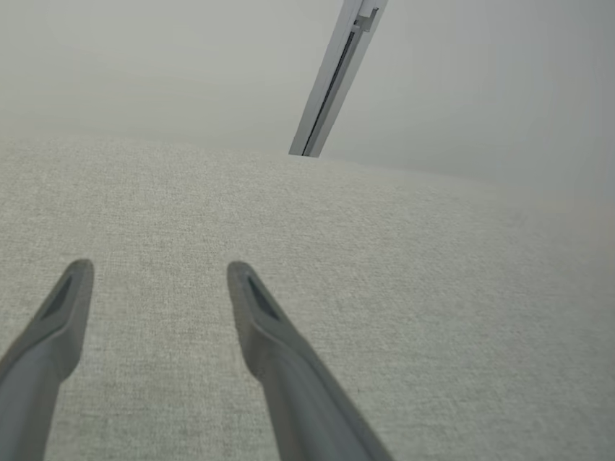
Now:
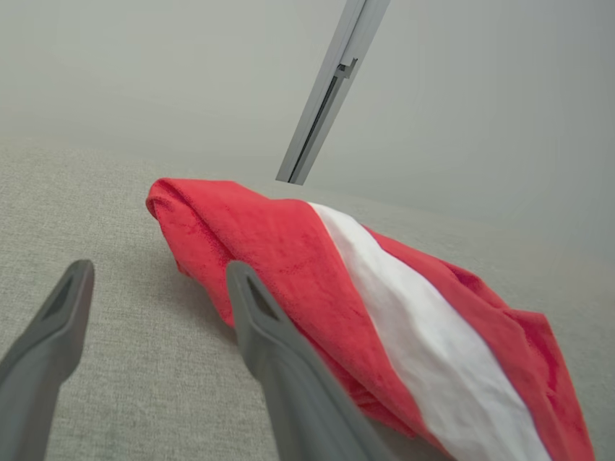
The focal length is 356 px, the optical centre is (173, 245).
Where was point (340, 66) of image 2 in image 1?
[358, 19]
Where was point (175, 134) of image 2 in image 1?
[178, 109]
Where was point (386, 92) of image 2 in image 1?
[411, 45]
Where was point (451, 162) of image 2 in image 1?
[481, 120]
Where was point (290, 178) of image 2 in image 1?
[304, 150]
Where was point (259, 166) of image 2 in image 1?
[273, 139]
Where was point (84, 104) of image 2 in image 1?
[74, 82]
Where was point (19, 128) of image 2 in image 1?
[5, 115]
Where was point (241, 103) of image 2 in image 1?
[248, 68]
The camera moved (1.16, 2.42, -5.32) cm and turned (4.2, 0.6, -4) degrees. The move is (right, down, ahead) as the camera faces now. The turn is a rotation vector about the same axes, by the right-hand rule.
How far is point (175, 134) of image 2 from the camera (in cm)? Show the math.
Same point in image 1: (178, 109)
Lens distortion: small
Without the rotation = (178, 109) rotated by (-4.2, -0.6, 4) degrees = (183, 139)
Parallax in x = 183 − 175 = 8 px, too small to triangulate
Depth by eye ≈ 71.8 cm
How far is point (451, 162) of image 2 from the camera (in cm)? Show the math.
Same point in image 1: (481, 120)
Lens distortion: too large to triangulate
Depth by eye ≈ 74.0 cm
